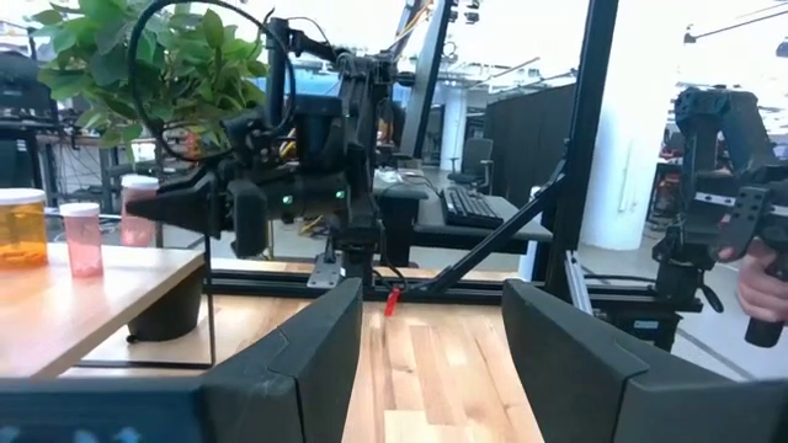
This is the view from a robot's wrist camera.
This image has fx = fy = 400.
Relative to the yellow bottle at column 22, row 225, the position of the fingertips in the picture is lower.
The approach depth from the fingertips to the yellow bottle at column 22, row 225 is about 23 cm.
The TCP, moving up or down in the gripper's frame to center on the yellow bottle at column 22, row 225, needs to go 7 cm down.
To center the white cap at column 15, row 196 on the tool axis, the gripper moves 34 cm left and 4 cm down.
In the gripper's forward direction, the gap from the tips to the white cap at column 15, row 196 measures 23 cm.
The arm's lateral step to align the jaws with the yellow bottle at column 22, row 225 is 35 cm left.
